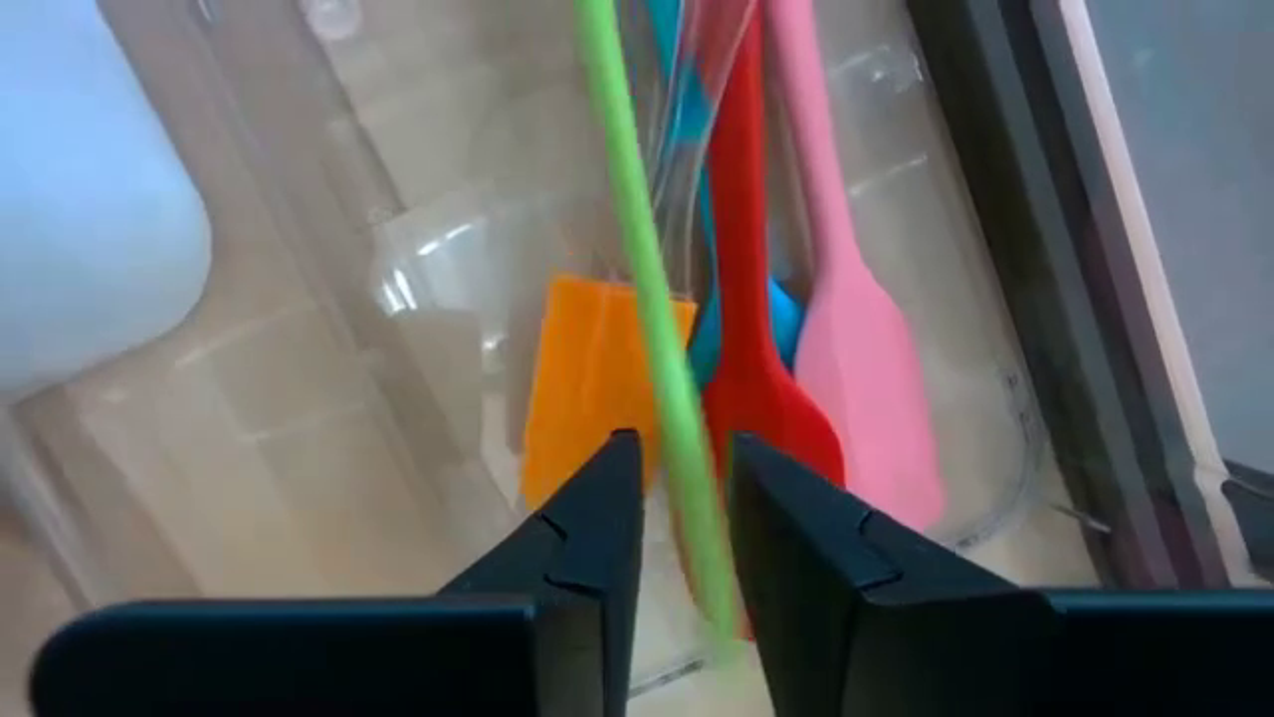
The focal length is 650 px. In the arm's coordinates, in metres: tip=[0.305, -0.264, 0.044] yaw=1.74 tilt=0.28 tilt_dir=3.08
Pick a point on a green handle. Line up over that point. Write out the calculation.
Green handle: at (647, 299)
Spot straight below the gripper: (676, 432)
Offset right in the image ≈ -0.005 m
Offset up in the image ≈ 0.027 m
Image right, in the arm's axes = (cos(yaw), sin(yaw)) = (cos(1.74), sin(1.74)) = (-0.168, 0.986)
Image up, in the arm's axes = (-sin(yaw), cos(yaw)) = (-0.986, -0.168)
Move = offset right · image right + offset up · image up = -0.005 · (-0.168, 0.986) + 0.027 · (-0.986, -0.168) = (-0.026, -0.009) m
New position = tip + move = (0.305, -0.264) + (-0.026, -0.009) = (0.279, -0.273) m
Distance to move = √((-0.026)² + (-0.009)²) = 0.028 m
Lined up before moving (within 0.02 m)? 0.028 ≥ 0.02, so no
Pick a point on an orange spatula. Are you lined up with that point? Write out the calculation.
Orange spatula: at (578, 407)
Spot straight below the gripper: (676, 432)
Offset right in the image ≈ -0.021 m
Offset up in the image ≈ 0.004 m
Image right, in the arm's axes = (cos(yaw), sin(yaw)) = (cos(1.74), sin(1.74)) = (-0.168, 0.986)
Image up, in the arm's axes = (-sin(yaw), cos(yaw)) = (-0.986, -0.168)
Move = offset right · image right + offset up · image up = -0.021 · (-0.168, 0.986) + 0.004 · (-0.986, -0.168) = (0.000, -0.021) m
New position = tip + move = (0.305, -0.264) + (0.000, -0.021) = (0.305, -0.285) m
Distance to move = √(0.000² + (-0.021)²) = 0.021 m
Lined up (within 0.02 m)? 0.021 ≥ 0.02, so no
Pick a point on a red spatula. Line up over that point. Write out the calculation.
Red spatula: at (757, 379)
Spot straight below the gripper: (676, 432)
Offset right in the image ≈ 0.018 m
Offset up in the image ≈ 0.010 m
Image right, in the arm's axes = (cos(yaw), sin(yaw)) = (cos(1.74), sin(1.74)) = (-0.168, 0.986)
Image up, in the arm's axes = (-sin(yaw), cos(yaw)) = (-0.986, -0.168)
Move = offset right · image right + offset up · image up = 0.018 · (-0.168, 0.986) + 0.010 · (-0.986, -0.168) = (-0.013, 0.016) m
New position = tip + move = (0.305, -0.264) + (-0.013, 0.016) = (0.292, -0.248) m
Distance to move = √((-0.013)² + 0.016²) = 0.021 m
Lined up before moving (within 0.02 m)? 0.021 ≥ 0.02, so no
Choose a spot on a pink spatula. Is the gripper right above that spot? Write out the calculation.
Pink spatula: at (856, 359)
Spot straight below the gripper: (676, 432)
Offset right in the image ≈ 0.044 m
Offset up in the image ≈ 0.013 m
Image right, in the arm's axes = (cos(yaw), sin(yaw)) = (cos(1.74), sin(1.74)) = (-0.168, 0.986)
Image up, in the arm's axes = (-sin(yaw), cos(yaw)) = (-0.986, -0.168)
Move = offset right · image right + offset up · image up = 0.044 · (-0.168, 0.986) + 0.013 · (-0.986, -0.168) = (-0.020, 0.041) m
New position = tip + move = (0.305, -0.264) + (-0.020, 0.041) = (0.285, -0.223) m
Distance to move = √((-0.020)² + 0.041²) = 0.046 m
Lined up (within 0.02 m)? 0.046 ≥ 0.02, so no
